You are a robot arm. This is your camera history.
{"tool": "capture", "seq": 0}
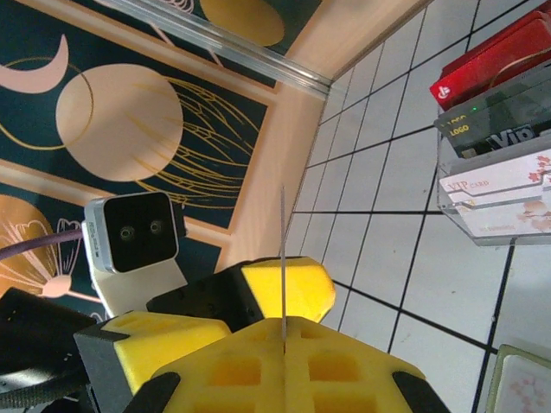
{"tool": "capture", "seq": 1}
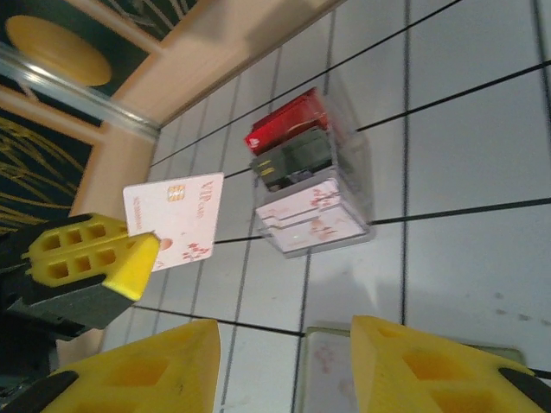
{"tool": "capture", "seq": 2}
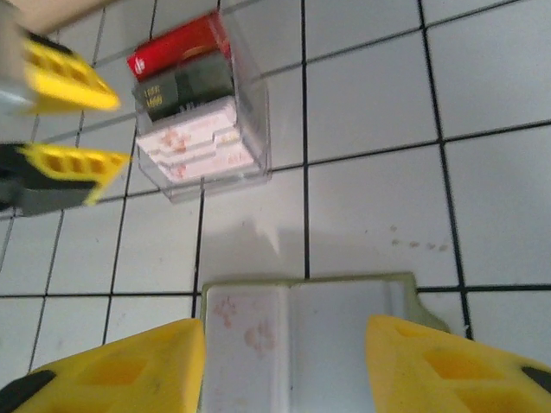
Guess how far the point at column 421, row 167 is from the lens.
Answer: 237 millimeters
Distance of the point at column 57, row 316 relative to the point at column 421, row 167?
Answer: 372 millimeters
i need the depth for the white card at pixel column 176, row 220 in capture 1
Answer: 204 millimeters
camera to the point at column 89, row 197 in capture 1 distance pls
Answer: 754 millimeters
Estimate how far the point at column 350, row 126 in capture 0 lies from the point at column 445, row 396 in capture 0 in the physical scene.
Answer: 434 millimeters
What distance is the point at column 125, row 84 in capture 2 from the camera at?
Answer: 413 millimeters
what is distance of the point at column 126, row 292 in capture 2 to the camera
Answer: 317 millimeters
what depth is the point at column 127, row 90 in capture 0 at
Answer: 730 millimeters
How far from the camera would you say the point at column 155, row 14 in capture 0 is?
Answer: 723 millimeters
